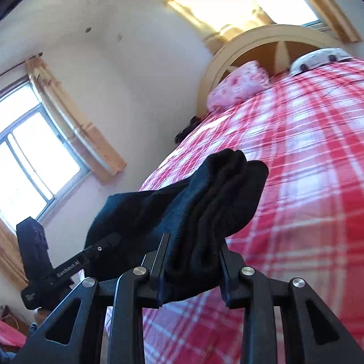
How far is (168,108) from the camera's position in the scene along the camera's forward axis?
6.754 ft

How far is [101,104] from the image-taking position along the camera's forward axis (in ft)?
5.49

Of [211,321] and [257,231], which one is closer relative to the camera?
[211,321]

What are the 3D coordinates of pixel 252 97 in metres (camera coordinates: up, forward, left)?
(0.579, 0.995, -0.468)

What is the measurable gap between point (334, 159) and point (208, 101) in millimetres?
1331

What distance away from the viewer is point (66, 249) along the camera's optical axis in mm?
1179

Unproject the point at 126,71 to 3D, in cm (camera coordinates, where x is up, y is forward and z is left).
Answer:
(152.4, 194.5, 78.2)

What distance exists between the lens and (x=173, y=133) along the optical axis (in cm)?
222.9

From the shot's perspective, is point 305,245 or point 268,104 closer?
point 305,245

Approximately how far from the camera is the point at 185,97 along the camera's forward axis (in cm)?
187.6

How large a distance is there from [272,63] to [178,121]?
52.66 inches

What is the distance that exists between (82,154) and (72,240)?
2.546 feet

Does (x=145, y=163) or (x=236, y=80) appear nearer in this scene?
(x=236, y=80)

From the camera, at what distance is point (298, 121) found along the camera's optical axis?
1.211 ft

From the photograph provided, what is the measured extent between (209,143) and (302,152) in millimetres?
452

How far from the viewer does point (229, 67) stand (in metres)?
1.39

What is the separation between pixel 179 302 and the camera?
7.78 inches

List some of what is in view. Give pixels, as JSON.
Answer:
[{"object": "pants", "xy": [212, 201]}]
